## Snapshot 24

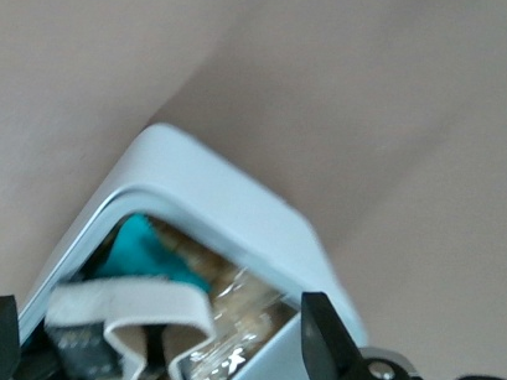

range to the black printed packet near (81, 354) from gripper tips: 119 millimetres
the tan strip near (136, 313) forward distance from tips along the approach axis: 73 millimetres
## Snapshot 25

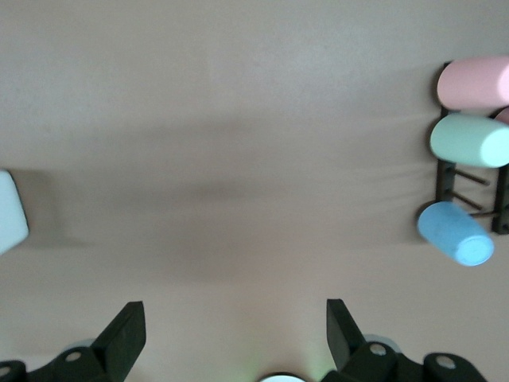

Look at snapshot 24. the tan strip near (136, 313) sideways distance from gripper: 16 millimetres to the left
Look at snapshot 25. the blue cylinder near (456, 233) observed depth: 463 millimetres
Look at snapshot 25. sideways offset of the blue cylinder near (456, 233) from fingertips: 317 millimetres to the right
